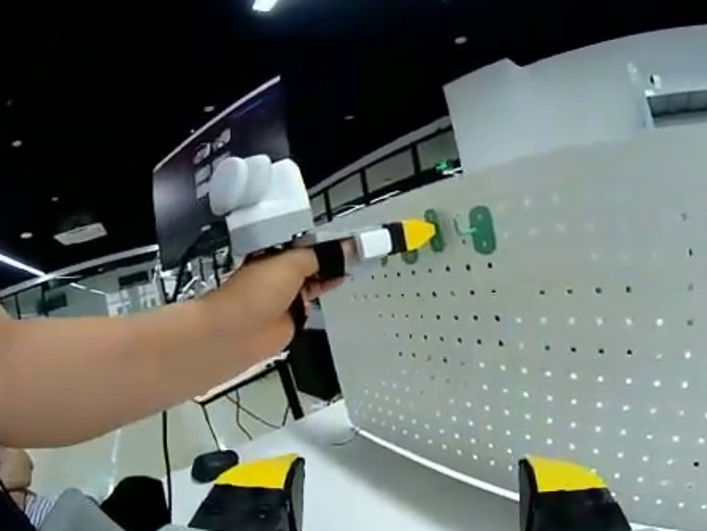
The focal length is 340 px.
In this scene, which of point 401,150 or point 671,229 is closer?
point 671,229

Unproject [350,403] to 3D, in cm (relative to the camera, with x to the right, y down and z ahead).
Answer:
(-1.0, 24.5, 56.9)

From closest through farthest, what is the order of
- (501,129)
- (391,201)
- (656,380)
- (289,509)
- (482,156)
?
(289,509) < (656,380) < (391,201) < (501,129) < (482,156)

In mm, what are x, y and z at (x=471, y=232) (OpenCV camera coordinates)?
(110, -32, 304)

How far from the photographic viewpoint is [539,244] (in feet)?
0.814

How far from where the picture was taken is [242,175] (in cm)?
22.7

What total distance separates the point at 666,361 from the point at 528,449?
0.583ft

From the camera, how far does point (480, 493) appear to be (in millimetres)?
323

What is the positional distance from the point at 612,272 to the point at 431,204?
0.633ft

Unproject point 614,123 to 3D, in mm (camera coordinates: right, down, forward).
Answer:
(1911, -1183, 1834)

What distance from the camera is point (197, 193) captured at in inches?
33.40

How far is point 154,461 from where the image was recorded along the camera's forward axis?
6.501 feet

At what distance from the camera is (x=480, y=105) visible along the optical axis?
269.4 cm

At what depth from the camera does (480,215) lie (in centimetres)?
29.3

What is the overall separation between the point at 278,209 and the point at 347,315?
304mm

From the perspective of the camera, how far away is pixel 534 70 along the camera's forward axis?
88.32 inches

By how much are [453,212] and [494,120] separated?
9.407 ft

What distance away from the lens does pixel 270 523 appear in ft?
0.211

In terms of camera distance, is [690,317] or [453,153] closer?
[690,317]

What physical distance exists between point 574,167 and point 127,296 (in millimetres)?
6500

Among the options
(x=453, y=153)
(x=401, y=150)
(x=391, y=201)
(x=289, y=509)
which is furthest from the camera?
(x=401, y=150)

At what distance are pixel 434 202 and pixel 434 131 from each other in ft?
12.930
